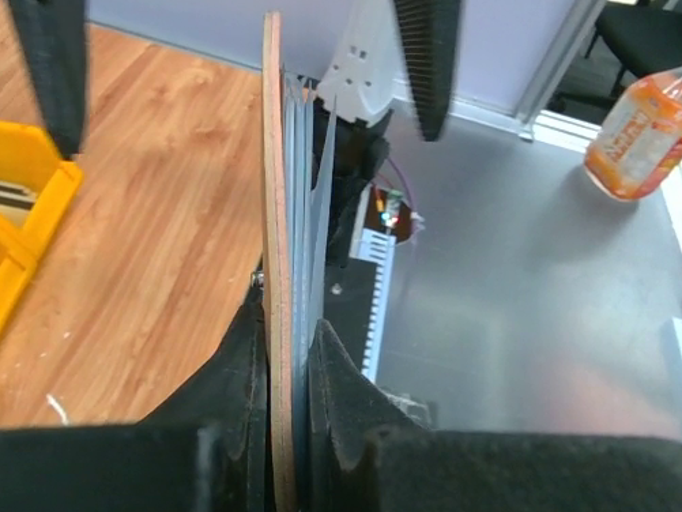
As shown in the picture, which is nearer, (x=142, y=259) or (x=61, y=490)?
(x=61, y=490)

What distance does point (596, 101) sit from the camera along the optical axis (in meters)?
2.517

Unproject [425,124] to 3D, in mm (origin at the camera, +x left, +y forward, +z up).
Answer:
(-18, 130, 29)

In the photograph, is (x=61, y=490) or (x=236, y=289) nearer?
(x=61, y=490)

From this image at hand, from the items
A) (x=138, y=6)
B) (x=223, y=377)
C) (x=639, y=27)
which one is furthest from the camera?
(x=639, y=27)

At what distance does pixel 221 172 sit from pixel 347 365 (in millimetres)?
611

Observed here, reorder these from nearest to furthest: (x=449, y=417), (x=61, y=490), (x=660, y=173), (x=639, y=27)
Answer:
(x=61, y=490), (x=449, y=417), (x=660, y=173), (x=639, y=27)

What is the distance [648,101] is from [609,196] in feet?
0.467

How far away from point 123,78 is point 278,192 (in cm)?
74.1

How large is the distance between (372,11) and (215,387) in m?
0.461

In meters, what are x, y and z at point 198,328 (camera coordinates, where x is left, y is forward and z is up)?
(0.136, 0.547, -0.069)

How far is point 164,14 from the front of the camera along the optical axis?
0.877 metres

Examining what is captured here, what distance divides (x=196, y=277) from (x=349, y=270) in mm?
162

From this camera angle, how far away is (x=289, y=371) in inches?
3.87

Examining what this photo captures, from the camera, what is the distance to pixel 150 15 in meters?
0.883

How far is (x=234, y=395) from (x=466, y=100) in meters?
0.878

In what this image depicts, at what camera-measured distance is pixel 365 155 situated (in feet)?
1.921

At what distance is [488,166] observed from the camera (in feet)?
2.680

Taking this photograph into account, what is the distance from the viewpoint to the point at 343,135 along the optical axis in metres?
0.577

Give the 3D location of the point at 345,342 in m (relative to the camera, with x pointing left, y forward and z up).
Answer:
(-0.002, 0.575, -0.084)

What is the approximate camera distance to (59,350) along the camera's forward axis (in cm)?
49.7

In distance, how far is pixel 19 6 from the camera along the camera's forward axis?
0.103m

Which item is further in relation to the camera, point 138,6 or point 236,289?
point 138,6
